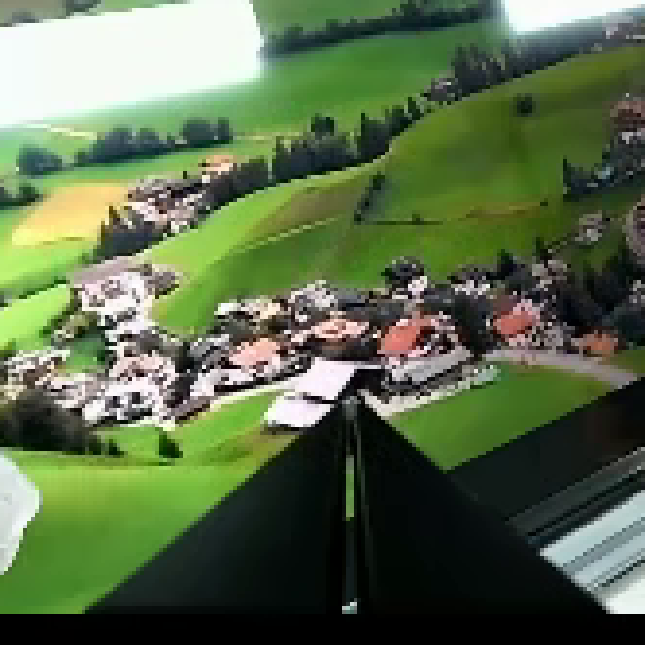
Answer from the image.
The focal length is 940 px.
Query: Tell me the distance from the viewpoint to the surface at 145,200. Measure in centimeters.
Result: 46.5cm
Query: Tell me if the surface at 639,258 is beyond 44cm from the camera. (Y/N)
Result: Y
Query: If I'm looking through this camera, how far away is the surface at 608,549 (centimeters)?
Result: 56.9cm
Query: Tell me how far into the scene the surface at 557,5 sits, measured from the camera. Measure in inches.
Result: 23.0in
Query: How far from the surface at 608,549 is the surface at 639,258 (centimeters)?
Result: 18.6cm
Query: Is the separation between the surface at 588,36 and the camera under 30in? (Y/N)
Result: Y
